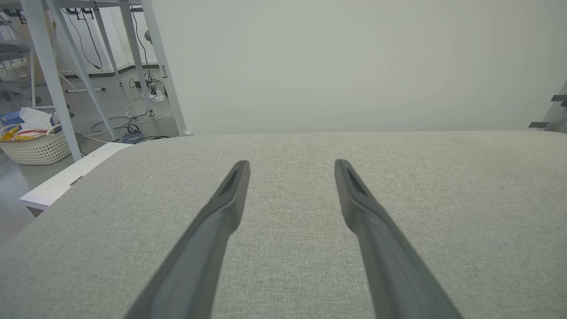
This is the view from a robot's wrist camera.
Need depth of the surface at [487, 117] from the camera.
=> Relative to the camera, the surface at [487, 117] sits at a depth of 646 mm.
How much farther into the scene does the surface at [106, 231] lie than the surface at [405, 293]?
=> The surface at [106, 231] sits deeper in the scene than the surface at [405, 293], by 196 mm.
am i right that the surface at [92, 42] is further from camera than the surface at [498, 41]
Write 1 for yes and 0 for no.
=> 1
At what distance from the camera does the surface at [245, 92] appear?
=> The picture puts the surface at [245, 92] at a depth of 640 mm.
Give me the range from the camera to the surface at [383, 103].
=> The z-distance from the camera to the surface at [383, 103] is 635 mm.
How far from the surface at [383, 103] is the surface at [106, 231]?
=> The distance separating the surface at [106, 231] and the surface at [383, 103] is roughly 680 mm.
